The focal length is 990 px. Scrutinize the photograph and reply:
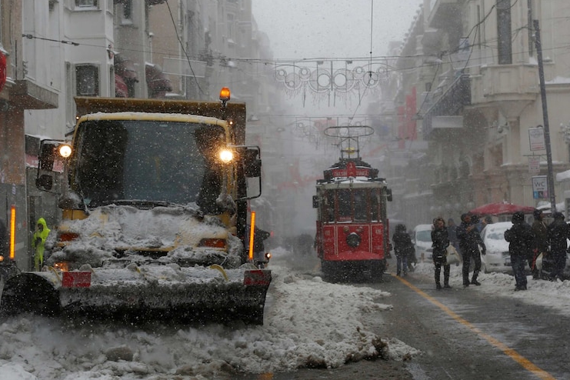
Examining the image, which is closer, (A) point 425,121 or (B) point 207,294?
(B) point 207,294

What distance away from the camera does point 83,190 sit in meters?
10.9

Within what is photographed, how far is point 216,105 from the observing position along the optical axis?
41.8 feet

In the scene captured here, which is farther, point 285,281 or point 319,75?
point 319,75

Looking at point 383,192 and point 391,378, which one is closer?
point 391,378

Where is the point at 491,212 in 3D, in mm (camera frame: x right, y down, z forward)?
(7485, 824, 35764)

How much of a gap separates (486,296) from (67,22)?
679 inches

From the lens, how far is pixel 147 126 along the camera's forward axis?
1129 cm

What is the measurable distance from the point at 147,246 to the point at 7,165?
1442 centimetres

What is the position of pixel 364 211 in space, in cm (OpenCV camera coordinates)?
(219, 61, 2723)

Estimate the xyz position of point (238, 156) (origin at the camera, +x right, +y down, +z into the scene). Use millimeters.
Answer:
(-538, -384, 11299)

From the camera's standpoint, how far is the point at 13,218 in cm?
1017

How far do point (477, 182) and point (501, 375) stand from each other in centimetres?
4624

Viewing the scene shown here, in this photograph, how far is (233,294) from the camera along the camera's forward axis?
968cm

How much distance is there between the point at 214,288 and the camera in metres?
9.55

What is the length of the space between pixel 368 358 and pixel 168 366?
2202 millimetres

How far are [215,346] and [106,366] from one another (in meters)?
1.27

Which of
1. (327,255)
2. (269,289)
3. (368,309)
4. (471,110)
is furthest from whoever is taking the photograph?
(471,110)

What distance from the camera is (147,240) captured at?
33.5ft

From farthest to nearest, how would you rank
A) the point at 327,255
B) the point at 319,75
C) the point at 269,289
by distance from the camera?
the point at 319,75, the point at 327,255, the point at 269,289

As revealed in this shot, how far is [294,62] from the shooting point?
122 feet

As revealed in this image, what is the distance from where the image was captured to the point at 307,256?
51611 mm

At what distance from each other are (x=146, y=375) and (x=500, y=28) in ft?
130
